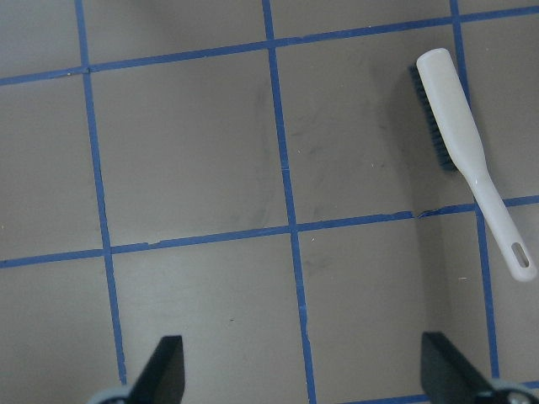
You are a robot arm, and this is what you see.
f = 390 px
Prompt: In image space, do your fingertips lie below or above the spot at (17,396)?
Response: above

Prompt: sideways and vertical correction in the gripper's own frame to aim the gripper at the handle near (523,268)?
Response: right: 250 mm and down: 37 mm

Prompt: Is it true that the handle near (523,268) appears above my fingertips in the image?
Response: yes

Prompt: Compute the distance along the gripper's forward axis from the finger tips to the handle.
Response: 248 mm

